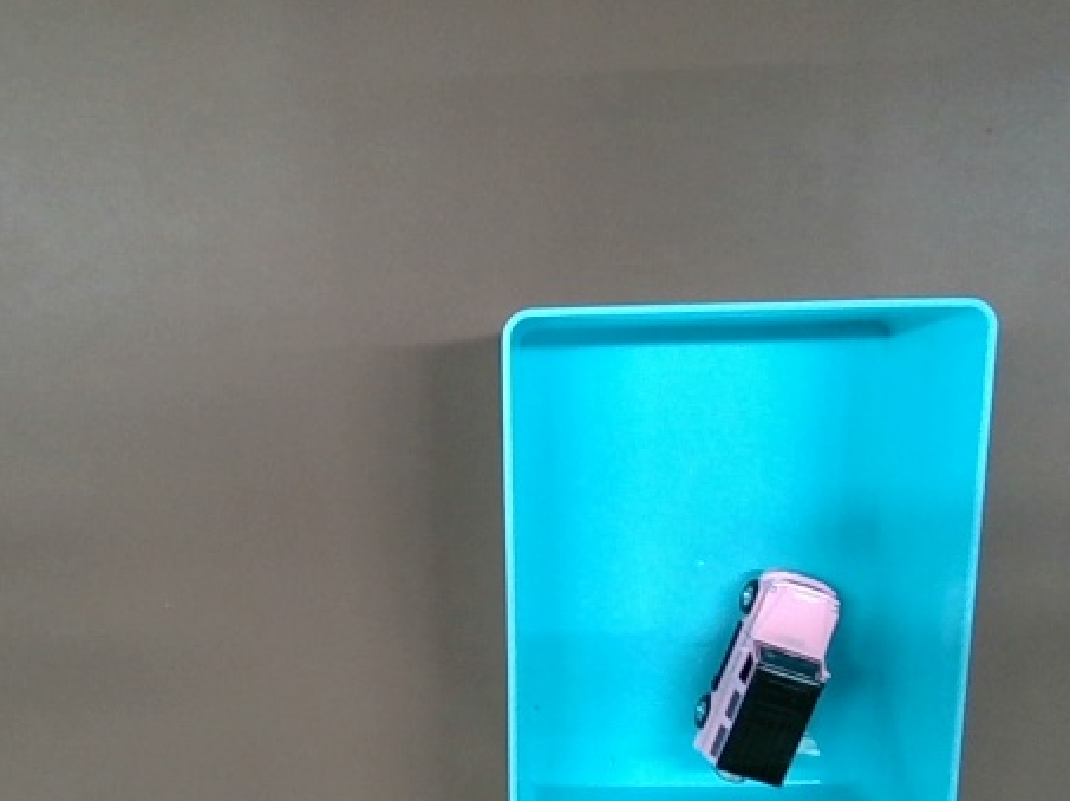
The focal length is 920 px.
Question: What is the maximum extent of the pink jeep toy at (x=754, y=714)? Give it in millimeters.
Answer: 129 mm.

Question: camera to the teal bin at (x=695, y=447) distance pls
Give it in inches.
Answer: 22.1 in.

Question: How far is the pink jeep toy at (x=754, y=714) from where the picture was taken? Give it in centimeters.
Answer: 54.3 cm.

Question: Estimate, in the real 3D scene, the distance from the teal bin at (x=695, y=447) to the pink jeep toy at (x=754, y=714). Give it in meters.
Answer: 0.164 m.

